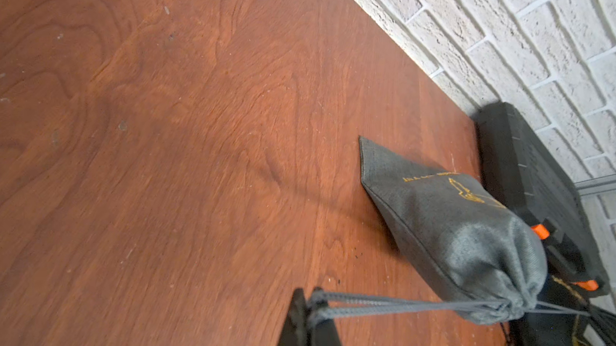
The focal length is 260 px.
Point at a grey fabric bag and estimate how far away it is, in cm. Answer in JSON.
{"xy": [474, 251], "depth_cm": 22.2}
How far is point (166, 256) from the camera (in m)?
0.173
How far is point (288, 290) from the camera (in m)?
0.215
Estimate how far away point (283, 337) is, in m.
0.070
